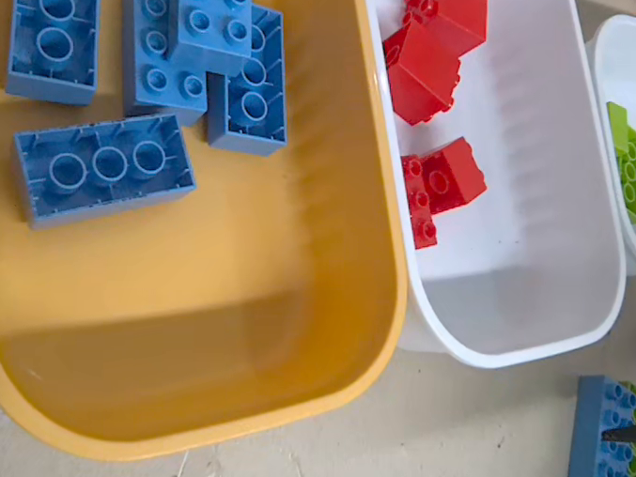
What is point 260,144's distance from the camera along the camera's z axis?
290 millimetres

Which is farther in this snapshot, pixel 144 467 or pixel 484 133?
pixel 484 133

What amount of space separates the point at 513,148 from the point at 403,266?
179mm

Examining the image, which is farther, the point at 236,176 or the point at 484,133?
the point at 484,133

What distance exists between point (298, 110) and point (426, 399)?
16.2cm

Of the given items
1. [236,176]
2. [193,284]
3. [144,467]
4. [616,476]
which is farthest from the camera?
[616,476]

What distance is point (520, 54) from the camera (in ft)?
1.306

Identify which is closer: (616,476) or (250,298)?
(250,298)

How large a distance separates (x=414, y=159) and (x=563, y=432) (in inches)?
7.69

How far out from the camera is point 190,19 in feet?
0.836

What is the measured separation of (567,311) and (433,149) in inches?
4.64

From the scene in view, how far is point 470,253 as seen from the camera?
0.380m

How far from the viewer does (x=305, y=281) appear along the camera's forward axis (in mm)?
308

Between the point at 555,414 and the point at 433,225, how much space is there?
0.512 ft

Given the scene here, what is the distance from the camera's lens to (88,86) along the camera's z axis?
0.251 m

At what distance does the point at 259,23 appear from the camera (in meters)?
0.307

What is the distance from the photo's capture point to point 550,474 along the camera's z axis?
387mm

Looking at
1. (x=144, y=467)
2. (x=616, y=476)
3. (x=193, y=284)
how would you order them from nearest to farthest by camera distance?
(x=144, y=467), (x=193, y=284), (x=616, y=476)

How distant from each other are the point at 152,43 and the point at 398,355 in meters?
0.191

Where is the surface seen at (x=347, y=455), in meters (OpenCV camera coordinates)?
(0.014, 0.100, 0.313)

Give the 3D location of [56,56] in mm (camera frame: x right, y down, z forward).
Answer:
(-105, -69, 258)

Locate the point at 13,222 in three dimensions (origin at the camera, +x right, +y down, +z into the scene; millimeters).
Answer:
(-117, -6, 249)

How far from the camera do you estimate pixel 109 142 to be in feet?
0.859
